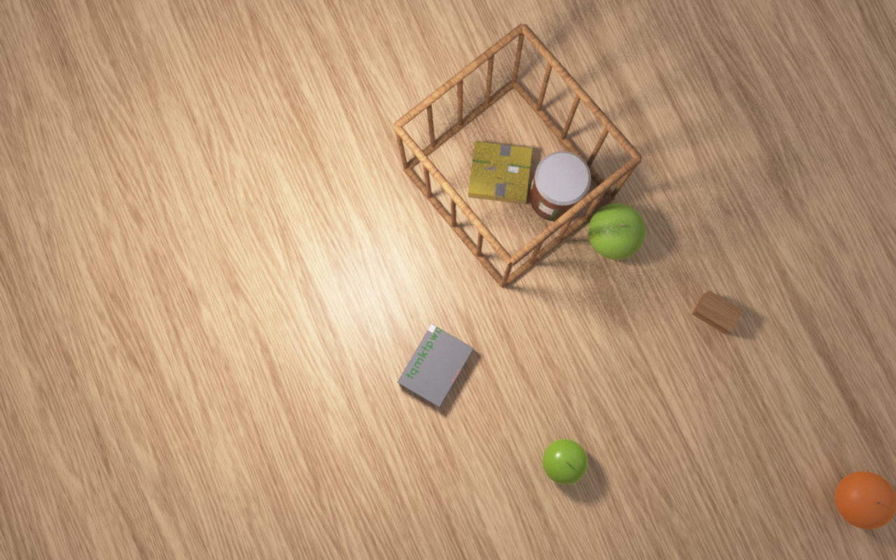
Range to pixel column 660, row 233? In feet, please. Return JSON. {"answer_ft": 4.2}
How far is pixel column 444, row 357 from me, looking through this camera? In feet, please. Return JSON. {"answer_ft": 4.1}
From the camera's point of view, is the box at column 435, row 365 more than 7.5 feet away? Return JSON. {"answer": false}
depth from camera for the block at column 717, row 312
In feet, please. Return JSON. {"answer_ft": 4.1}
Can you measure the can at column 558, row 184 to the box at column 435, row 365? In feet, please. Return JSON. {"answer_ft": 1.0}
Camera distance of the can at column 558, row 184? In feet, please. Return JSON. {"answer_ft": 3.9}
What is the depth value of pixel column 43, row 216? In feet, please. Return JSON. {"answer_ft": 4.3}
